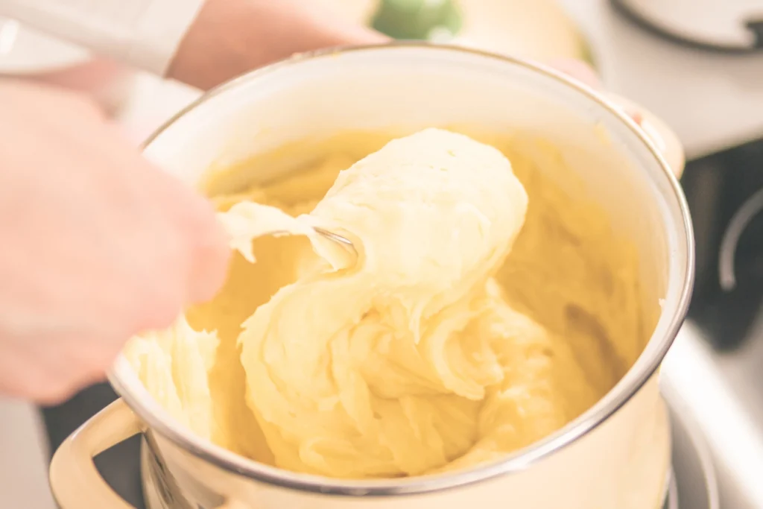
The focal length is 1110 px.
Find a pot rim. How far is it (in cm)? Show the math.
Pixel: (438, 481)
Endpoints: (195, 453), (676, 183)
Size in pixels = √((676 - 195)² + (453 - 183)²) = 552 px
Real size ≈ 17.1 cm
Depth = focal length × real size / size in pixels = 1110 × 17.1 / 552 = 34.4 cm
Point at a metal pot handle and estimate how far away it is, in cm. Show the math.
Pixel: (655, 132)
Endpoints: (609, 93), (685, 164)
Size in pixels = √((685 - 609)² + (164 - 93)²) = 104 px
Real size ≈ 4.4 cm
Depth = focal length × real size / size in pixels = 1110 × 4.4 / 104 = 47.0 cm
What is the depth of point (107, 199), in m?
0.318
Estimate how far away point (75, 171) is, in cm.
31.5
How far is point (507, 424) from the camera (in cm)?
43.0
